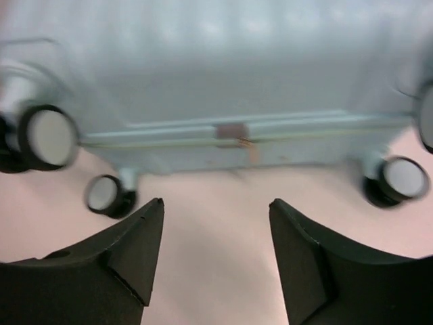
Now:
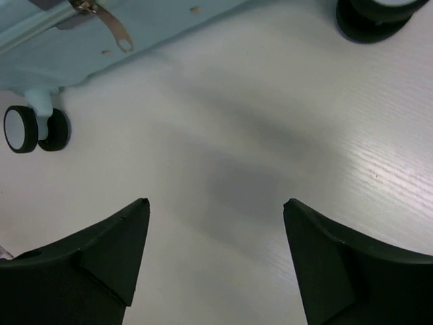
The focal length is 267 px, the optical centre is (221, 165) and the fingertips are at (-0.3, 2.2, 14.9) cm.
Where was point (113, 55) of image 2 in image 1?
[211, 164]
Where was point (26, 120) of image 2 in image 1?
[117, 188]
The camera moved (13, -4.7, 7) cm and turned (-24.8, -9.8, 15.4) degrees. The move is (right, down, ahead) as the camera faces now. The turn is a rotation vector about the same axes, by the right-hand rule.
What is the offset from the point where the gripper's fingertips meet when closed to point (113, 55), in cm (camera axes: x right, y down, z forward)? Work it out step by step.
In image 1: (211, 164)
Lens distortion: small
With the camera's turn undone = (211, 164) rotated by (24.8, 9.8, -15.4) degrees = (242, 38)
Parallax in x = 242 - 113 = 129 px
Pixels from centre = 242 - 221 = 21 px
Depth = (focal length * move right - pixels from centre * move ahead) / parallax = (267 * 13 - 21 * 7) / 129 = (3471 - 147) / 129 = 3324 / 129 = 25.8 cm
Right of the camera: about -10.5 cm
Down from the camera: about -10.8 cm
From the fingertips = (right, down, depth) - fingertips = (-10.5, -10.8, 25.8) - (-0.3, 2.2, 14.9) = (-10.2, -13.0, 10.9) cm
Between the fingers? no
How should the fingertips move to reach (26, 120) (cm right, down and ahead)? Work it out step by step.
In image 1: (117, 188)
Lens distortion: small
With the camera's turn undone = (117, 188) rotated by (24.8, 9.8, -15.4) degrees = (158, 93)
Parallax in x = 158 - 26 = 132 px
Pixels from centre = 158 - 221 = -63 px
Depth = (focal length * move right - pixels from centre * move ahead) / parallax = (267 * 13 - (-63) * 7) / 132 = (3471 - (-441)) / 132 = 3912 / 132 = 29.6 cm
Right of the camera: about -22.0 cm
Down from the camera: about -5.1 cm
From the fingertips = (right, down, depth) - fingertips = (-22.0, -5.1, 29.6) - (-0.3, 2.2, 14.9) = (-21.7, -7.3, 14.7) cm
Between the fingers? no
